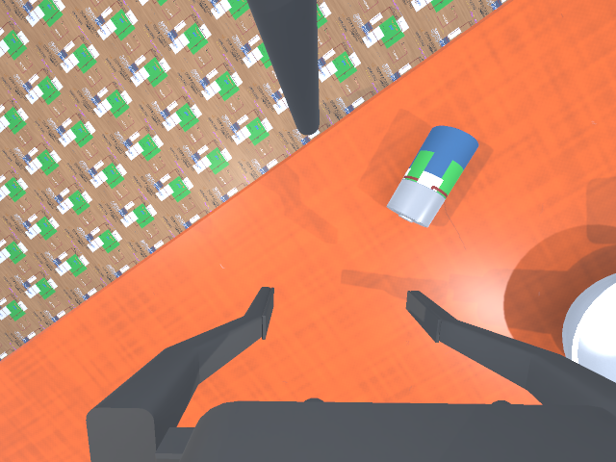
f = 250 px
Operator: How far is the battery displaced sideways from the gripper fingers?
Robot: 1.9 inches right
Operator: How far should the end effector advance along its axis to be level with the battery?
Robot: 0.6 inches
Operator: Estimate the sideways and vertical offset of the surface at (x=16, y=382) from the gripper's line of sight.
Robot: 9.6 inches left, 3.8 inches down
Operator: How far does the arm still need to advance before the fingertips are even with the surface at (x=16, y=382)?
Robot: 2.5 inches
Operator: Alignment to the surface at (x=543, y=92), two components please: lateral and vertical.
Robot: 4.7 inches right, 4.2 inches up
Operator: How big is the sideways gap from the hand to the surface at (x=519, y=293), and which way?
Robot: 4.8 inches right
